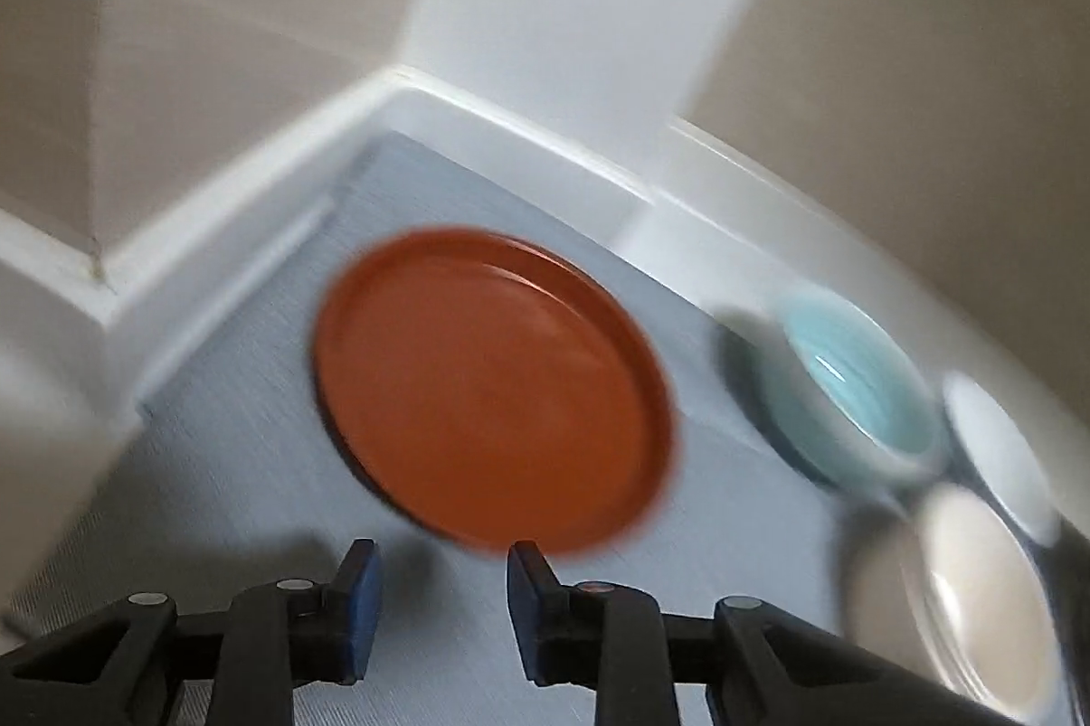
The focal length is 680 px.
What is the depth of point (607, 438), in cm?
27.0
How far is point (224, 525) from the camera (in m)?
0.192
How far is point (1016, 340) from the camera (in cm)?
43.8
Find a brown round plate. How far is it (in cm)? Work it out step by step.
Location: (485, 382)
Edges: (360, 258), (627, 525)
Size in pixels = √((627 − 360)² + (525 − 258)²) = 378 px
Real size ≈ 14.5 cm
Distance from the camera = focal length × real size / size in pixels = 680 × 14.5 / 378 = 26.1 cm
